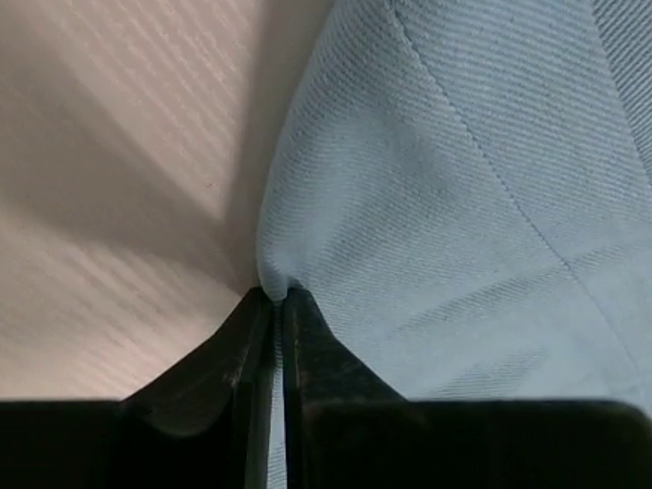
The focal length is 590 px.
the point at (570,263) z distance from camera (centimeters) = 18.4
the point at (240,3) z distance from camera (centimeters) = 10.4
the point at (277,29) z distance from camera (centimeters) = 11.0
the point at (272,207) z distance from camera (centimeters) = 13.5
